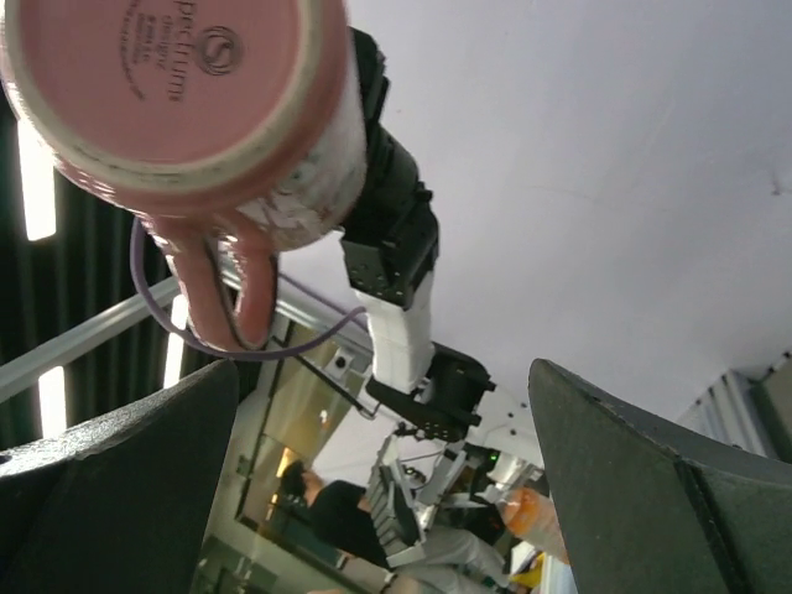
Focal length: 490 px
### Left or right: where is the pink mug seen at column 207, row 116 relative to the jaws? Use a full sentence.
Compared with the jaws, the pink mug seen at column 207, row 116 is off to the left.

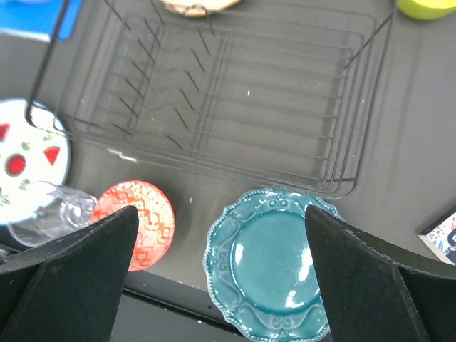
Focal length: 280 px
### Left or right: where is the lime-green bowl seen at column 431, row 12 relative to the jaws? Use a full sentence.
Compared with the jaws, the lime-green bowl seen at column 431, row 12 is off to the right.

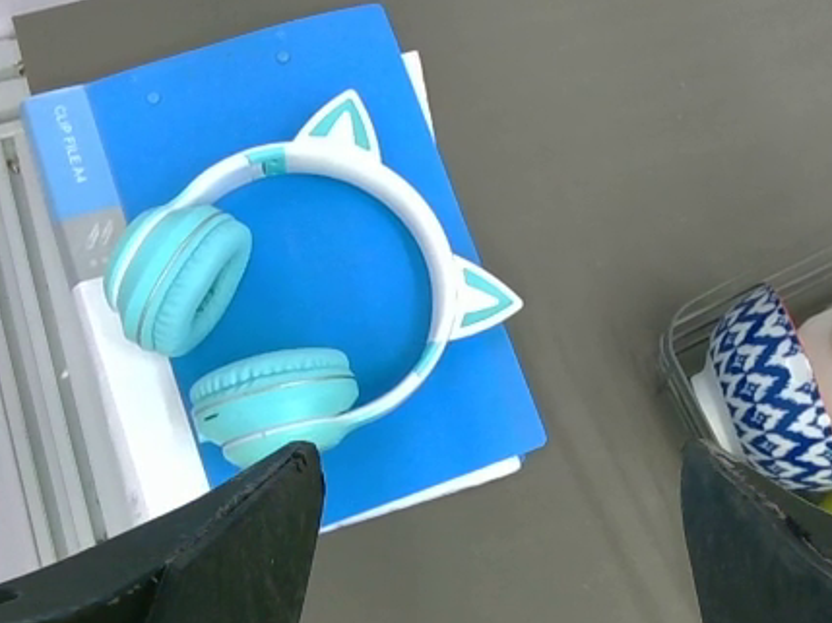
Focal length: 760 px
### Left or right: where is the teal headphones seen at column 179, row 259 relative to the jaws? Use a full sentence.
Compared with the jaws, the teal headphones seen at column 179, row 259 is off to the left.

